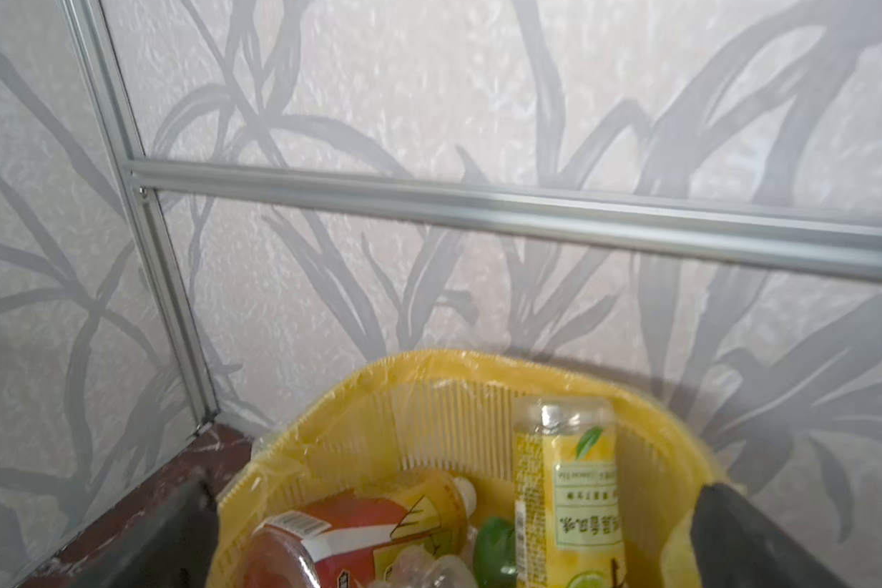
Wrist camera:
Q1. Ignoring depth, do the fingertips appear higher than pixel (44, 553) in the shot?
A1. yes

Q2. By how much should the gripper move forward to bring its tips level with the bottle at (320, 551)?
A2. 8.8 cm

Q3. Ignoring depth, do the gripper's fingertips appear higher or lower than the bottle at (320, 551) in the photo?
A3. higher

